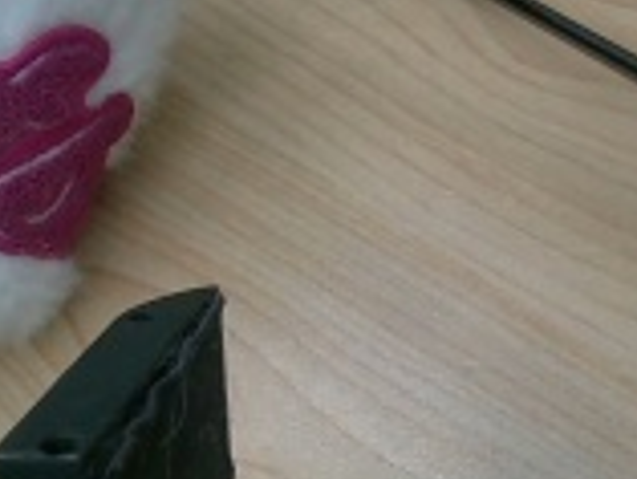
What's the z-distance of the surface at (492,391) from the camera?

15.1 centimetres.

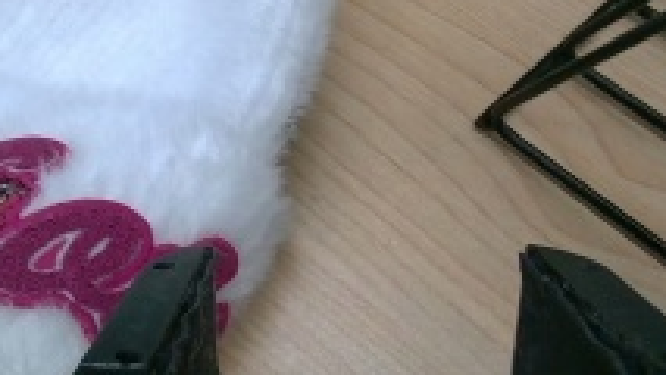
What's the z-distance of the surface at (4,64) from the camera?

18.5 centimetres.

